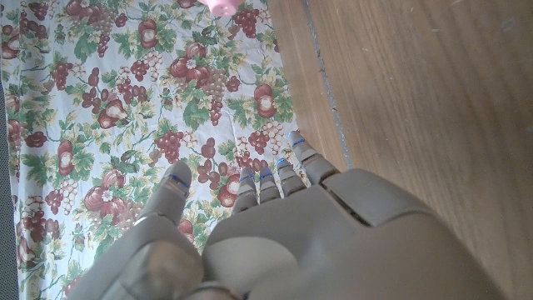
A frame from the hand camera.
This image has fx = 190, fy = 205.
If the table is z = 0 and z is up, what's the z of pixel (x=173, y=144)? 36.0 cm
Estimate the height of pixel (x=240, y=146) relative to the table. 17.5 cm
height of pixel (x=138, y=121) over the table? 45.1 cm
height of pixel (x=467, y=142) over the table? 0.0 cm
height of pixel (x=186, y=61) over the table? 28.1 cm
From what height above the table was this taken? 12.0 cm
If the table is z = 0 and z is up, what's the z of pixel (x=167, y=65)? 33.9 cm
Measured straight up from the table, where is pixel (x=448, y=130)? 0.0 cm
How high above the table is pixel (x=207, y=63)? 22.0 cm
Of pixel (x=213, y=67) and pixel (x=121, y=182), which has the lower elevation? pixel (x=213, y=67)
